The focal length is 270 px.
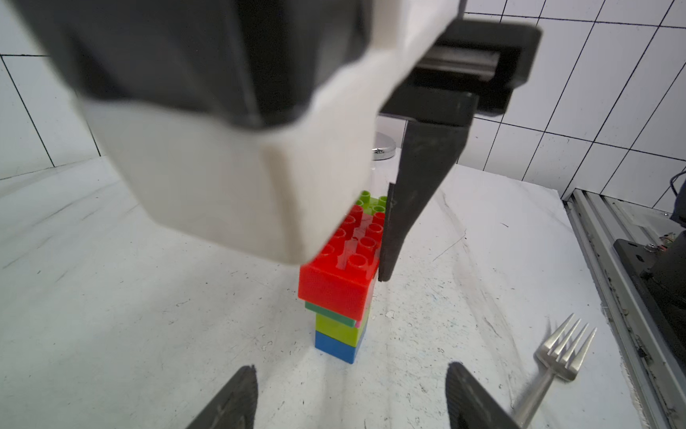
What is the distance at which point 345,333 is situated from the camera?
0.562ft

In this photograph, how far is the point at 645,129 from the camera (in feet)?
1.519

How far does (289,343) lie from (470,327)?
150mm

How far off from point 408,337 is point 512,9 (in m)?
0.571

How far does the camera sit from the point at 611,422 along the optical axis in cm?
17.1

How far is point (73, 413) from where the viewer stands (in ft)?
0.480

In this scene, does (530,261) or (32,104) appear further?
(32,104)

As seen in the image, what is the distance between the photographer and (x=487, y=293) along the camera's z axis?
0.850 ft

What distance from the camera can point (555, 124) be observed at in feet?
1.703

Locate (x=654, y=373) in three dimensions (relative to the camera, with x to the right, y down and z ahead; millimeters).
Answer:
(263, 126, 216)

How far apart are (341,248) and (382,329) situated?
0.107m

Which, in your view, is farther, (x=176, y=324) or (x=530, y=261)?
(x=530, y=261)

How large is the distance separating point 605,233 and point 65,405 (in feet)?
2.008

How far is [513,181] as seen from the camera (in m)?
0.522

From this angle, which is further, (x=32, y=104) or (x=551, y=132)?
(x=551, y=132)

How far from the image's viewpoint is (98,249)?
25.1cm

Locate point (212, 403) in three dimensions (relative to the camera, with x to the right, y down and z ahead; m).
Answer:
(-0.036, 0.050, 0.074)
